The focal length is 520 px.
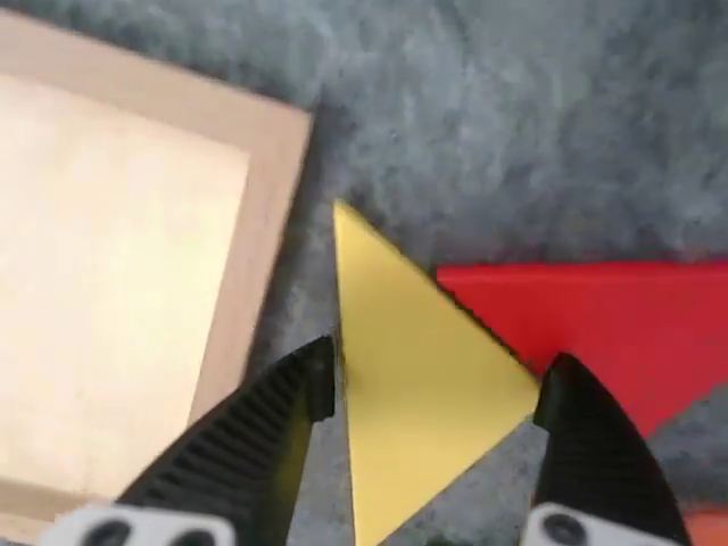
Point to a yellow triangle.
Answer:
(410, 387)

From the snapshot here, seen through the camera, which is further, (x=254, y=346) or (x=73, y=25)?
(x=254, y=346)

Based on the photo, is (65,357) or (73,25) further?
(65,357)

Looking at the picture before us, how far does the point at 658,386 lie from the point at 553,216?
53 mm

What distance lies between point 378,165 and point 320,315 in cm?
3.9

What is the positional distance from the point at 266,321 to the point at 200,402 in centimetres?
2.5

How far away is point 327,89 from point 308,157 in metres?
0.015

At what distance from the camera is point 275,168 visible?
0.107 metres

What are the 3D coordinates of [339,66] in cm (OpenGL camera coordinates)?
(-0.4, 4.2, -10.8)

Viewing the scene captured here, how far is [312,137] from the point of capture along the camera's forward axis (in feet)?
0.371

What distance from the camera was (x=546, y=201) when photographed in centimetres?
11.7

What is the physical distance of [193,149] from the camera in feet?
0.365

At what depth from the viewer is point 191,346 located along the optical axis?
126 mm

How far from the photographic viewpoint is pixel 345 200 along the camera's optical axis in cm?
11.8

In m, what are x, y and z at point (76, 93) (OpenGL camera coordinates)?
(-0.055, 0.034, -0.102)

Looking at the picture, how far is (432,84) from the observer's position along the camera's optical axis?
0.109 meters

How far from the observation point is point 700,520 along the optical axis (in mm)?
136
